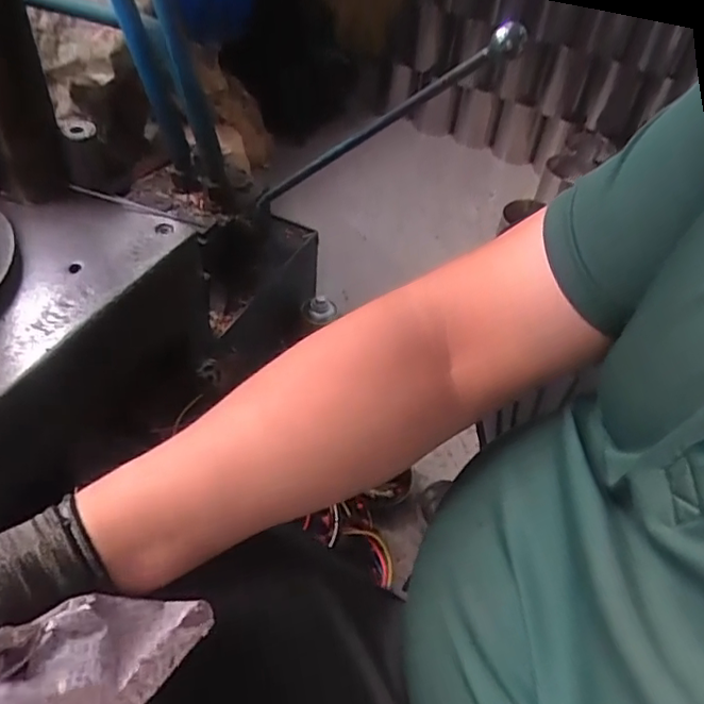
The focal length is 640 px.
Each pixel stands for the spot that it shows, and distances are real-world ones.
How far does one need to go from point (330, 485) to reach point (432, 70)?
1523mm

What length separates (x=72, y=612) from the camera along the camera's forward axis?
0.33 meters

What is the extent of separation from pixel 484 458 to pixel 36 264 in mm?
470

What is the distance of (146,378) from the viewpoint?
0.73 m

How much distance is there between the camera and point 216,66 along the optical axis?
131.5 centimetres

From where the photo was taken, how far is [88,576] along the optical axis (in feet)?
1.14

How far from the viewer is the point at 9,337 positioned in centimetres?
56.9

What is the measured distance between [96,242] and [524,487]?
500 mm

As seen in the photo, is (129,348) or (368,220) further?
(368,220)

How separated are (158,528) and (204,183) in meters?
0.60

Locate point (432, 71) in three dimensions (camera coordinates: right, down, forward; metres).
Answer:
(0.208, -0.726, 1.665)

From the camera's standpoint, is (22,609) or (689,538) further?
(22,609)

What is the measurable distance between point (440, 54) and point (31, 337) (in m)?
1.38

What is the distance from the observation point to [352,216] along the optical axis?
1.36m

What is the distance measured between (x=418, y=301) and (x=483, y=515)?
13.2 cm

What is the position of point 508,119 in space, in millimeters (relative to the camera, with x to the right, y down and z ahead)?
(400, -593, 1640)

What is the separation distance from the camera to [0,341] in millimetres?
566

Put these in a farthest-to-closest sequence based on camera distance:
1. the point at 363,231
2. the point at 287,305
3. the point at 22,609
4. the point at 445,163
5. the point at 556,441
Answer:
the point at 445,163 > the point at 363,231 > the point at 287,305 > the point at 556,441 > the point at 22,609

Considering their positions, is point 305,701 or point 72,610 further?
point 305,701

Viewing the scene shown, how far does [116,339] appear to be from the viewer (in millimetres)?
650

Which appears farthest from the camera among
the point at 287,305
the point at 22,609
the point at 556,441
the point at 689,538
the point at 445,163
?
the point at 445,163

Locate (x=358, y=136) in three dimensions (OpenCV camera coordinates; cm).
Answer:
(0.7, -22.2, 66.1)

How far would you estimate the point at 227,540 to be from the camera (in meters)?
0.38
